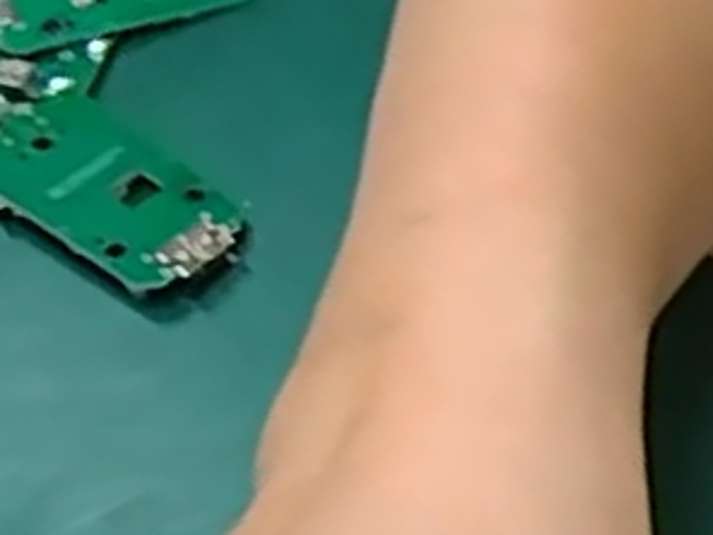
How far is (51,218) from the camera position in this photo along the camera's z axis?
317 millimetres

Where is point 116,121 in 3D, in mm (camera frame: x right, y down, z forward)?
(-51, -31, 337)

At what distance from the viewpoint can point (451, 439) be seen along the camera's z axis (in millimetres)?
157

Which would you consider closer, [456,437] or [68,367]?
[456,437]

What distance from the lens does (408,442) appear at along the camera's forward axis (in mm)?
159

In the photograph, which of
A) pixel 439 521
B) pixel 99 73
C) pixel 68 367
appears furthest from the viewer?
pixel 99 73

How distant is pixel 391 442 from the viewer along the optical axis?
16.0 centimetres

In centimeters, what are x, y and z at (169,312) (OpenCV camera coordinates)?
(-3.7, 0.9, 30.7)

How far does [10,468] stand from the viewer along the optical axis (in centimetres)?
28.9

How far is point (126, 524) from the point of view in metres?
0.276

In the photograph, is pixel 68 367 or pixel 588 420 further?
pixel 68 367

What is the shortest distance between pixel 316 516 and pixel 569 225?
0.049 m

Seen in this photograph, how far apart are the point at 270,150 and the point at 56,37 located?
60 mm

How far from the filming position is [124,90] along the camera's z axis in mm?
346

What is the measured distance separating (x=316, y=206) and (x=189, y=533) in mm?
77

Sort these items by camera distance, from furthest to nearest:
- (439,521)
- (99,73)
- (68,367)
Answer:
(99,73) → (68,367) → (439,521)

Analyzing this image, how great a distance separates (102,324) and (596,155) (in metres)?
0.141

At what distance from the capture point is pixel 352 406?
169mm

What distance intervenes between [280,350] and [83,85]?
0.285 ft

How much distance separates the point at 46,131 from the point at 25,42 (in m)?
0.029

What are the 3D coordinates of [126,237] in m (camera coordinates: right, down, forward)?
(-0.045, -0.006, 0.310)

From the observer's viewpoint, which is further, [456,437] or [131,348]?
[131,348]

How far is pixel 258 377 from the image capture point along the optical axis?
0.961ft
